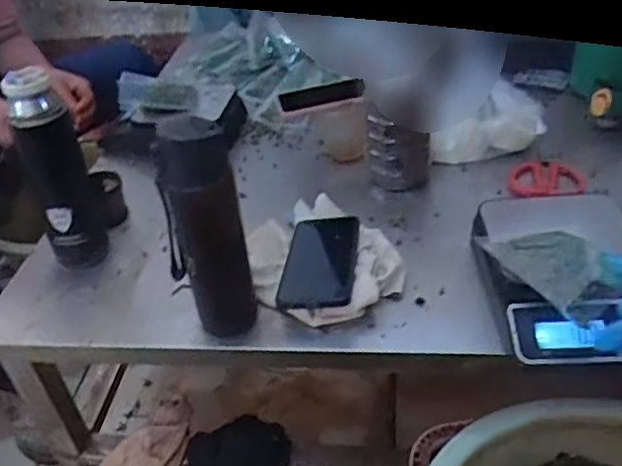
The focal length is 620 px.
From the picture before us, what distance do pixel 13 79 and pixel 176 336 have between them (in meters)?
0.31

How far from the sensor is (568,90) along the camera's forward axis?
112.4 cm

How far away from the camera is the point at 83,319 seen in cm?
66.0

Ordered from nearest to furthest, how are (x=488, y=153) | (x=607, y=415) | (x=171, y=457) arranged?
1. (x=607, y=415)
2. (x=171, y=457)
3. (x=488, y=153)

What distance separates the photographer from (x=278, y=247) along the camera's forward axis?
2.333 feet

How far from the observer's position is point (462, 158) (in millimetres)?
913

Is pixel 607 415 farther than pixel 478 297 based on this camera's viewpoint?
Yes

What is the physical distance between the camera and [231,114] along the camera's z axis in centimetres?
97.9

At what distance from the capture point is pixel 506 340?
0.59 m

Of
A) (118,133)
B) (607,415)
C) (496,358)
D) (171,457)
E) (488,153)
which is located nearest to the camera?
(496,358)

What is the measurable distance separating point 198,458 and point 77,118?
1.983 feet

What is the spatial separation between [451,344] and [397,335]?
0.05m

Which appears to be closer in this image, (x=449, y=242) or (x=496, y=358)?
(x=496, y=358)

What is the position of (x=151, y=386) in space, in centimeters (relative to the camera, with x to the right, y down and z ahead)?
(-28.4, 27.3, 109.2)

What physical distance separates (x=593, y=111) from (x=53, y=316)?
33.59 inches

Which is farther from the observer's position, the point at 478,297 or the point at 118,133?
the point at 118,133

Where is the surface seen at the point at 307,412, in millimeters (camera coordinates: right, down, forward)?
(-6, 309, 1071)

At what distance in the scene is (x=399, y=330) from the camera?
2.038ft

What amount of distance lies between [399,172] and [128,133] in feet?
1.51

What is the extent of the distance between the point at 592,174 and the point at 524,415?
17.48 inches

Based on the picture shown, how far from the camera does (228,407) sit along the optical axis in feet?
3.59

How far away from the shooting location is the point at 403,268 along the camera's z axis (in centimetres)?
67.8

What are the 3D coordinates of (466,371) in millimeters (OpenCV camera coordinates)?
(156, 139, 627)
